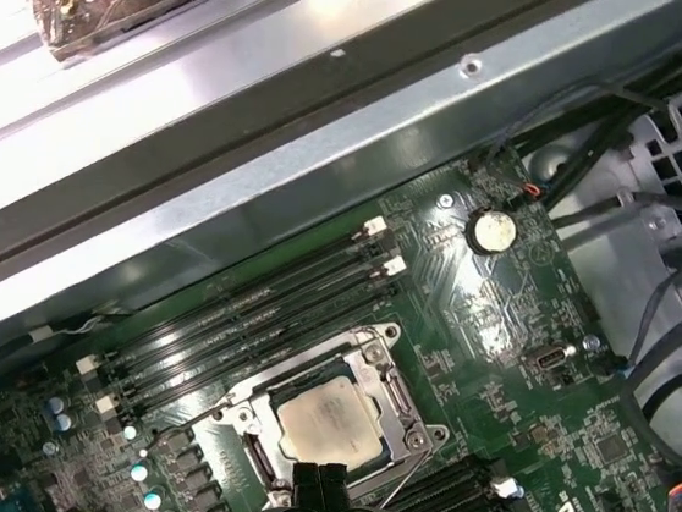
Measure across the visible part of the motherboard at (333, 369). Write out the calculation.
Actual span ≈ 29.1 cm
Edges: (25, 369), (616, 370)
Span in the image = √((616 - 25)² + (370 - 369)²) = 591 px
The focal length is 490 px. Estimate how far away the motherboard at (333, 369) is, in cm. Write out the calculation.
Distance = focal length × actual span / span in the image = 490 × 29.1 / 591 = 24.1 cm
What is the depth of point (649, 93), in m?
0.23
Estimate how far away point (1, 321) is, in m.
0.09
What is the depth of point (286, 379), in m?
0.23
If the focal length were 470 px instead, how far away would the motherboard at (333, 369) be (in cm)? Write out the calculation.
Distance = focal length × actual span / span in the image = 470 × 29.1 / 591 = 23.1 cm
